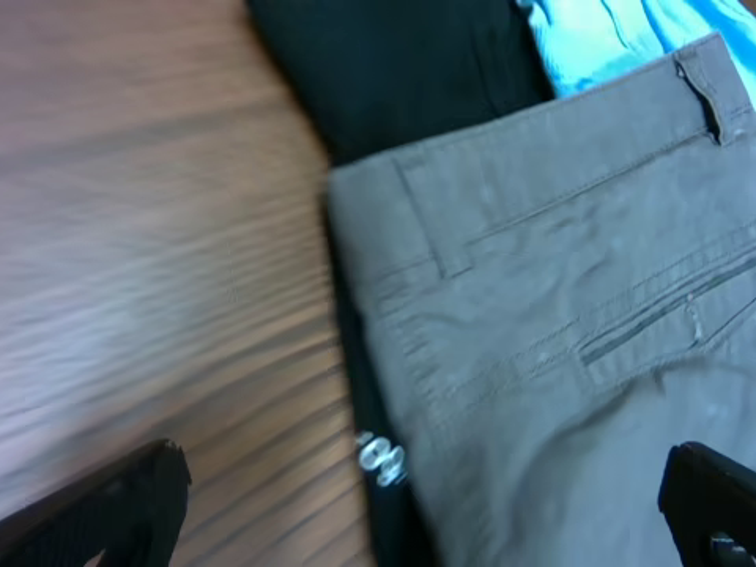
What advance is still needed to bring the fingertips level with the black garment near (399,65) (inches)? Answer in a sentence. The forward offset of the black garment near (399,65) from the gripper's fingertips along the tool axis is 5.4 in.
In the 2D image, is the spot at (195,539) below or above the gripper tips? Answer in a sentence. The spot at (195,539) appears below the gripper tips in the 2D image.
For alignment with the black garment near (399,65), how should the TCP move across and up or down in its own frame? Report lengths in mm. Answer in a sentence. To line the gripper up with the black garment near (399,65) in its own frame, it should move 10 mm to the left and 65 mm up.
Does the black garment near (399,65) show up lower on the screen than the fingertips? No.
